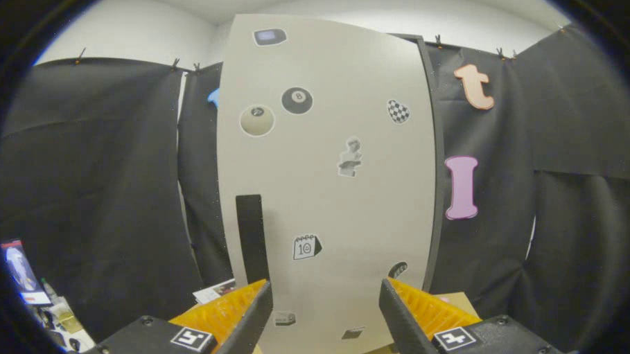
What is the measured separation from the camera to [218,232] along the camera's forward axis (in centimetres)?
99.6

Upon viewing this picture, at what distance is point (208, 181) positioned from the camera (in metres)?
1.00

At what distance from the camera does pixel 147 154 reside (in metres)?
0.85

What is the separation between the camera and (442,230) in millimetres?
837

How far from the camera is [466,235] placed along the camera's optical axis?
0.80 meters

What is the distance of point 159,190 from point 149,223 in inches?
7.58

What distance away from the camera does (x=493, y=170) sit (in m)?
0.77

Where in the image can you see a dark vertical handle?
(251, 235)

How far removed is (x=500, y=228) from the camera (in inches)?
29.34

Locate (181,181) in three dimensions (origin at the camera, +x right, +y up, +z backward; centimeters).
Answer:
(-71.3, -1.0, -103.8)

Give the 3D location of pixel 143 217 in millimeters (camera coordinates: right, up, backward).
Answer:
(-797, -189, -789)

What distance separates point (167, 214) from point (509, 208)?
164.4cm

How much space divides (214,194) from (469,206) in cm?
118.0

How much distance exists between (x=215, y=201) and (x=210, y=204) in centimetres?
3.8

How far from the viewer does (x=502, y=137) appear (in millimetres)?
747

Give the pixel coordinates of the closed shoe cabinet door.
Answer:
(342, 207)
